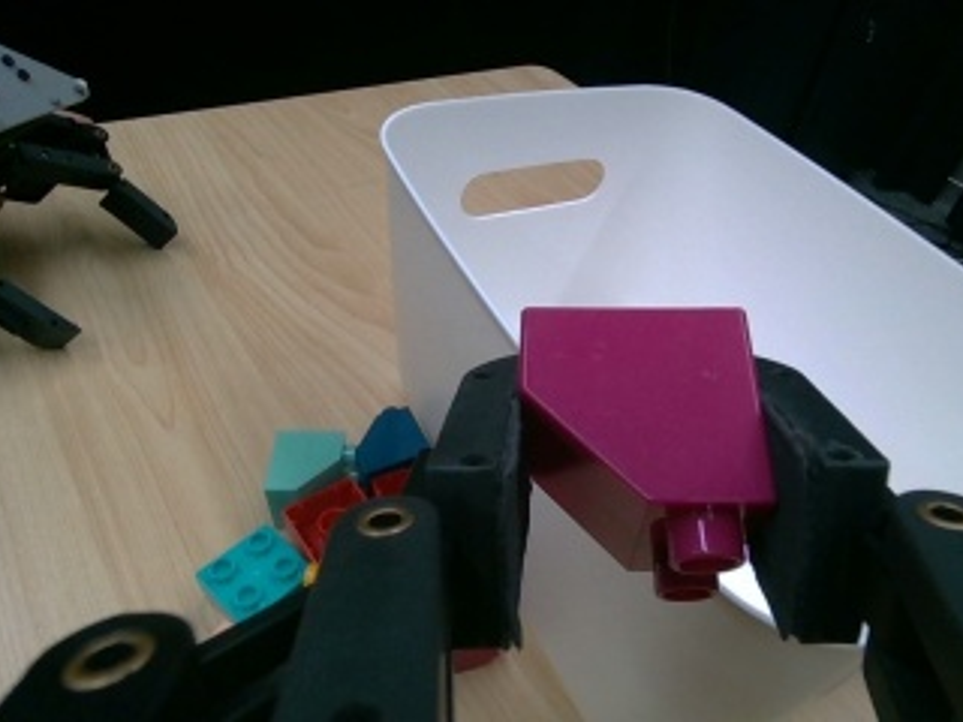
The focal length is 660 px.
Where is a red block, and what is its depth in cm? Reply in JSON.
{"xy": [311, 515], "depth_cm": 27.8}
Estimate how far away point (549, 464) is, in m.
0.096
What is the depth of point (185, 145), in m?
0.491
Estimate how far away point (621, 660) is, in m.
0.197
